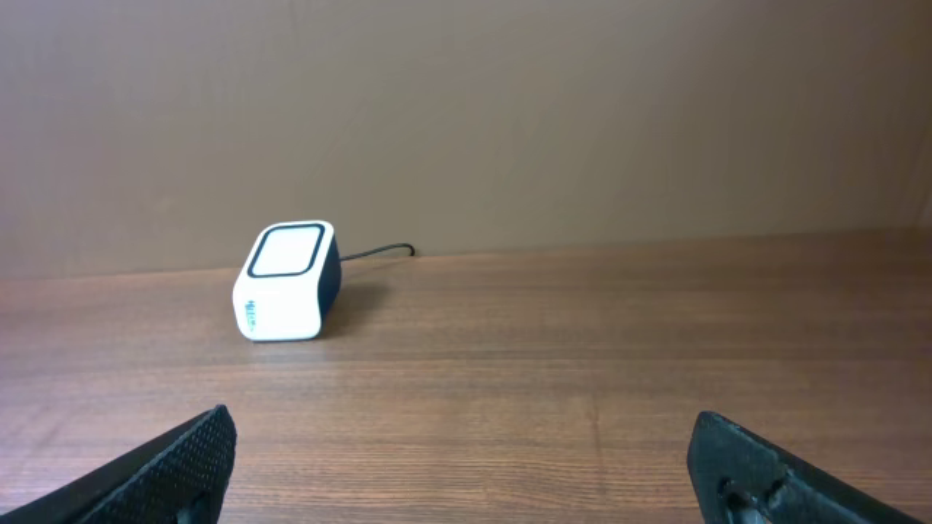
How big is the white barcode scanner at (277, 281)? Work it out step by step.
Actual size ≈ 10.6 cm
Edge pixels: (236, 281), (340, 281)
Size in pixels = 340 - 236 = 104 px
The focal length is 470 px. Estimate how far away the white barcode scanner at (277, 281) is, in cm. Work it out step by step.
Depth = focal length * actual size / size in pixels = 470 * 10.6 / 104 = 47.9 cm
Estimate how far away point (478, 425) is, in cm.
35.0
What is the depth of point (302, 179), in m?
0.613
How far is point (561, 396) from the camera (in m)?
0.372
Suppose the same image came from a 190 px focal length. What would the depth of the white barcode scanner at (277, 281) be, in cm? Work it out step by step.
Depth = focal length * actual size / size in pixels = 190 * 10.6 / 104 = 19.4 cm
